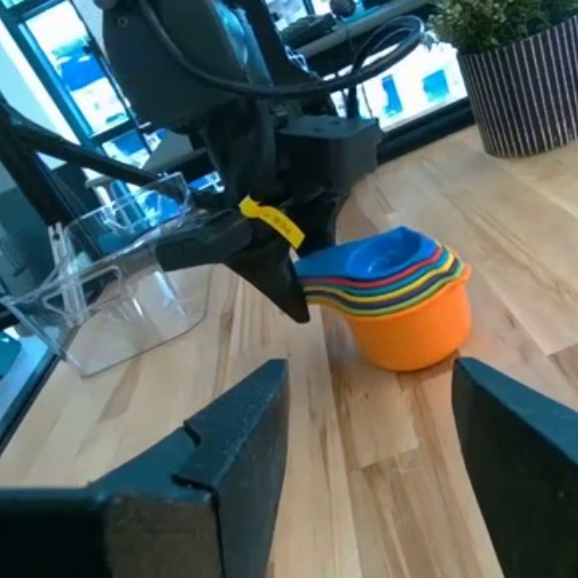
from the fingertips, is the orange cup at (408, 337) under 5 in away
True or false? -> False
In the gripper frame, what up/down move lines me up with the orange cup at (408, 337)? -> 3.4 in down
